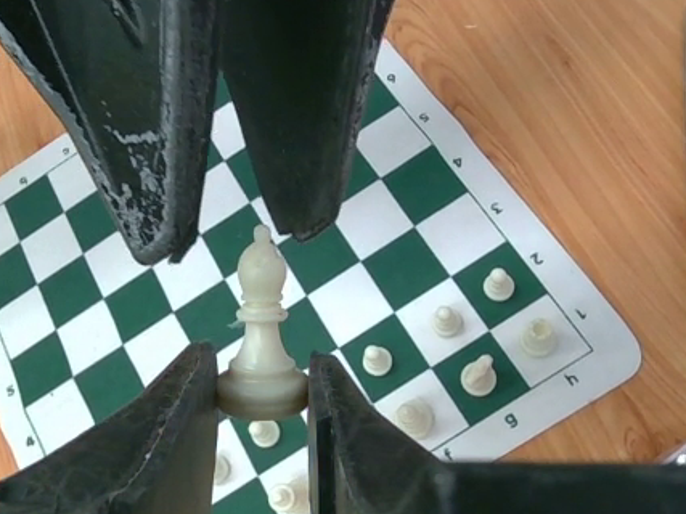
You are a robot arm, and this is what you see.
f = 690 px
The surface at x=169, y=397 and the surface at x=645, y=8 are 416 millimeters apart.
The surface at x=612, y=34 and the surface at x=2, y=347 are 426 millimeters apart.
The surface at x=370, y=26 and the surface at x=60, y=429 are 354 millimeters apart.
